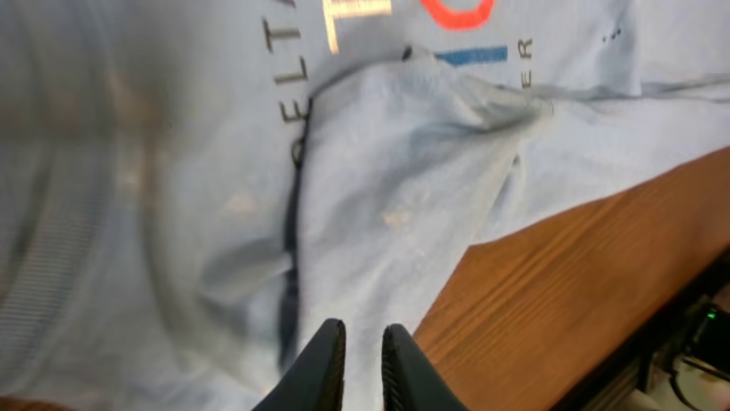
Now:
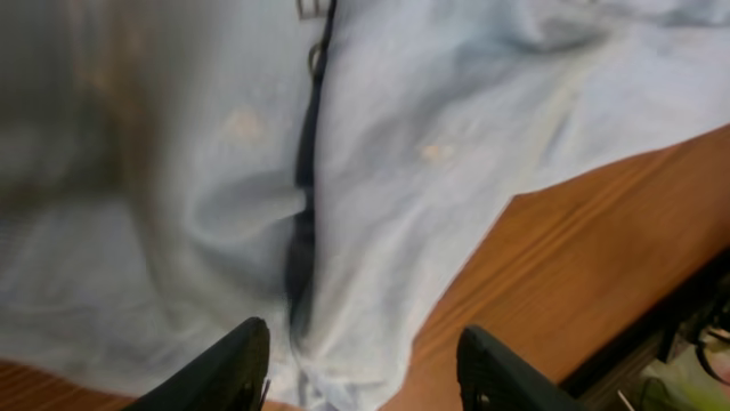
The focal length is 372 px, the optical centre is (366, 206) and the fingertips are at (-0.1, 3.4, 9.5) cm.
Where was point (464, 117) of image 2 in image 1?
[419, 188]
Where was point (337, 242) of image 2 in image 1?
[316, 295]
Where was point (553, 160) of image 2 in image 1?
[502, 216]
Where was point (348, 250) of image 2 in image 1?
[326, 301]
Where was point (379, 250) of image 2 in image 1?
[353, 299]
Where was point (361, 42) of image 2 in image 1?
[331, 139]
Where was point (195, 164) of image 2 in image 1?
[202, 238]
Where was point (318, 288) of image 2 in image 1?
[302, 334]
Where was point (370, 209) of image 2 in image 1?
[343, 267]
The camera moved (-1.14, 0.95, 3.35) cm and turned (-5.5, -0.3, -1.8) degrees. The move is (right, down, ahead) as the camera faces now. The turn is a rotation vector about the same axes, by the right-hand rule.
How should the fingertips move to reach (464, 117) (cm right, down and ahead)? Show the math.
Same point in image 1: (419, 188)
Lens distortion: small
With the camera's turn undone = (419, 188) rotated by (5.5, 0.3, 1.8) degrees = (423, 154)
Parallax in x = 423 - 464 = -41 px
Pixels from centre = 423 - 366 = 57 px
Depth = (focal length * move right - pixels from centre * move ahead) / parallax = (372 * (-1.14) - 57 * 3.35) / (-41) = (-424.08 - 190.95) / (-41) = -615.03 / (-41) = 15.0 cm
Right of the camera = (x - centre x) * depth / focal length = (464 - 366) * 15.0 / 372 = 4.0 cm
Down from the camera = (y - centre y) * depth / focal length = (117 - 206) * 15.0 / 372 = -3.6 cm
From the fingertips = (right, down, depth) - fingertips = (4.0, -3.6, 15.0) - (-0.1, 3.4, 9.5) = (4.1, -7.0, 5.5) cm
Is that point where the fingertips would close? no
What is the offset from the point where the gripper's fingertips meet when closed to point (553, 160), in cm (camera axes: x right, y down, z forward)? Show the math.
Same point in image 1: (502, 216)
Lens distortion: small
With the camera's turn undone = (502, 216) rotated by (5.5, 0.3, 1.8) degrees = (505, 185)
Parallax in x = 505 - 553 = -48 px
Pixels from centre = 505 - 366 = 139 px
Depth = (focal length * move right - pixels from centre * move ahead) / parallax = (372 * (-1.14) - 139 * 3.35) / (-48) = (-424.08 - 465.65) / (-48) = -889.73 / (-48) = 18.5 cm
Right of the camera = (x - centre x) * depth / focal length = (553 - 366) * 18.5 / 372 = 9.3 cm
Down from the camera = (y - centre y) * depth / focal length = (160 - 206) * 18.5 / 372 = -2.3 cm
From the fingertips = (right, down, depth) - fingertips = (9.3, -2.3, 18.5) - (-0.1, 3.4, 9.5) = (9.4, -5.7, 9.0) cm
Is that point where the fingertips would close? no
